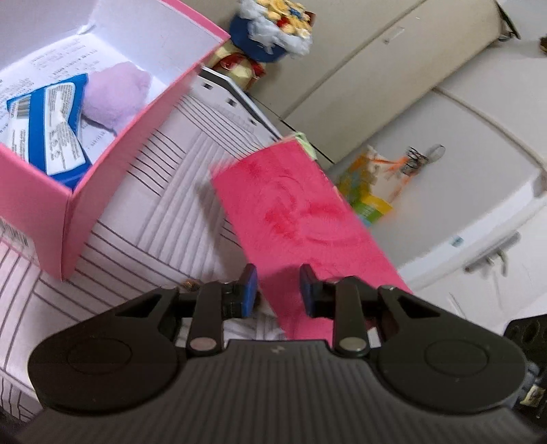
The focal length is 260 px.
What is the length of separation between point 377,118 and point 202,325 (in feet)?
3.732

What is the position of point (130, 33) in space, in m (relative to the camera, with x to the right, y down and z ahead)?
(-0.187, -0.227, 0.227)

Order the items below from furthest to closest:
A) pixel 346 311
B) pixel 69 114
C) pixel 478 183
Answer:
1. pixel 478 183
2. pixel 69 114
3. pixel 346 311

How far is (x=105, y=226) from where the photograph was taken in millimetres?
159

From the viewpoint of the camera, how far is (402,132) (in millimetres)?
961

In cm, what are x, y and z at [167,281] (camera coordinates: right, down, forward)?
(-8.3, 5.5, 17.8)

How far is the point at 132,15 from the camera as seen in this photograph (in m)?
0.209

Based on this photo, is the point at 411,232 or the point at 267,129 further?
the point at 411,232

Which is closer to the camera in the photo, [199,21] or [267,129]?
[199,21]

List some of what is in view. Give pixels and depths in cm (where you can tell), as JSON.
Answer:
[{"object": "flat red envelope", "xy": [301, 212], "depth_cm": 19.6}, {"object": "blue-and-white pack", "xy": [51, 126]}, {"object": "striped bedcover", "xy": [164, 219], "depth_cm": 20.6}, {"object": "open pink box", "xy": [120, 164]}]

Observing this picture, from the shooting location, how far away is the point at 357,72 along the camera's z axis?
0.861 m

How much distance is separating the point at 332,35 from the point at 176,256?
0.924 metres

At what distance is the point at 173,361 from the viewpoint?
0.051m

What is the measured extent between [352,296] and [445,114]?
41.34 inches

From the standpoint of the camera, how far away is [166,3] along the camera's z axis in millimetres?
206

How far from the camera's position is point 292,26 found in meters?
0.549

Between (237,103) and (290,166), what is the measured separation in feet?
0.936

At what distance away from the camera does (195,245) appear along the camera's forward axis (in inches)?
8.52
